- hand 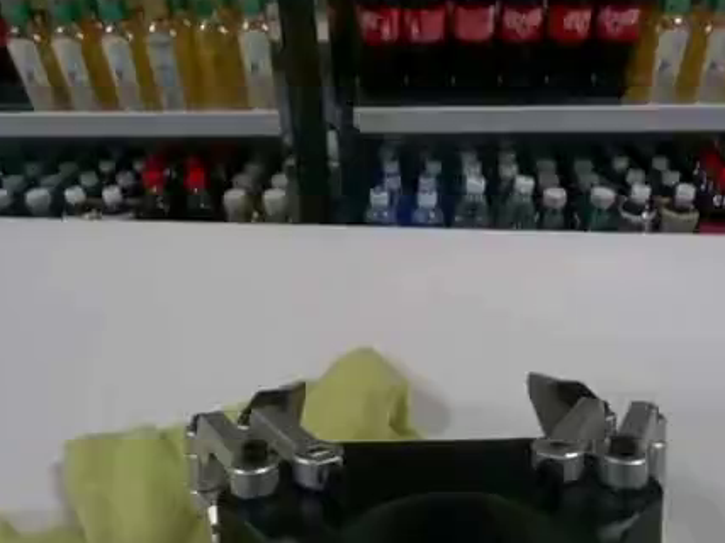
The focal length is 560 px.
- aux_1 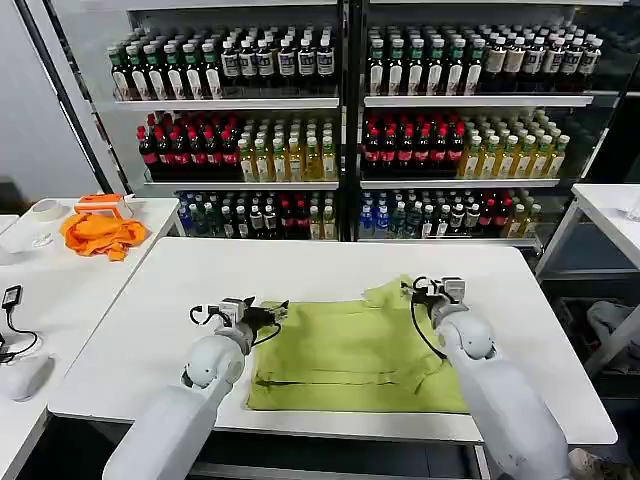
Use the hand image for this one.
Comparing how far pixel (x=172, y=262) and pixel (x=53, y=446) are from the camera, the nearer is pixel (x=53, y=446).
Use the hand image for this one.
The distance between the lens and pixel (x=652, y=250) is 371 mm.
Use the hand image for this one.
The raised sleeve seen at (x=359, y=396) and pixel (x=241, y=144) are 945 mm apart.
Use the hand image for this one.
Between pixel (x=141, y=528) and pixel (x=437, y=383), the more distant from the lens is pixel (x=437, y=383).
